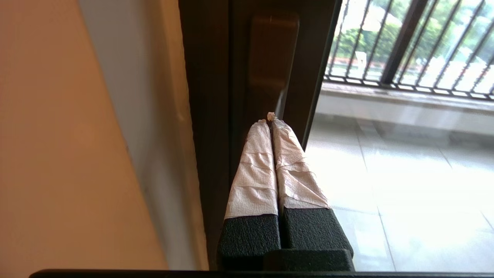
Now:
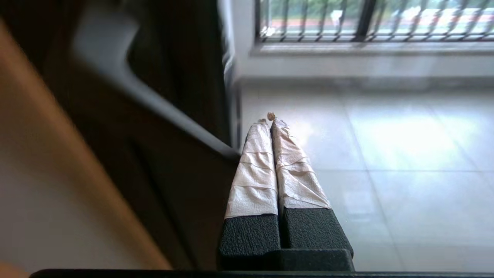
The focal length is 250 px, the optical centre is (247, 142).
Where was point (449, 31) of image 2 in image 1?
[473, 89]
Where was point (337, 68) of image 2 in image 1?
[359, 111]
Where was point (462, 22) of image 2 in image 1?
[487, 81]
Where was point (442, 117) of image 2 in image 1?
[460, 172]
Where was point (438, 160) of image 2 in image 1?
[453, 215]
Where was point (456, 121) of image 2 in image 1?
[475, 178]
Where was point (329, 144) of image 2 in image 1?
[344, 183]
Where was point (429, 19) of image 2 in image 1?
[455, 74]
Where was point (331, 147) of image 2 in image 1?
[346, 186]
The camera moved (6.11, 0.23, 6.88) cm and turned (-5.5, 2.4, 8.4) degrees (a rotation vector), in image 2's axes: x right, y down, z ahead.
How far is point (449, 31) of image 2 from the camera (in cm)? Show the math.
In image 1: (473, 89)
Lens distortion: small
Without the rotation = (473, 89) rotated by (5.5, -2.4, -8.4) degrees = (450, 34)
Shift in y = 34 - 31 = 3 px, too small to triangulate
Depth by eye: about 174.9 cm
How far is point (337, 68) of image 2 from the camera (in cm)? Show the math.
In image 1: (359, 111)
Lens distortion: small
Without the rotation = (359, 111) rotated by (5.5, -2.4, -8.4) degrees = (341, 72)
Shift in x = 341 - 337 = 4 px, too small to triangulate
Depth by eye: about 177.1 cm
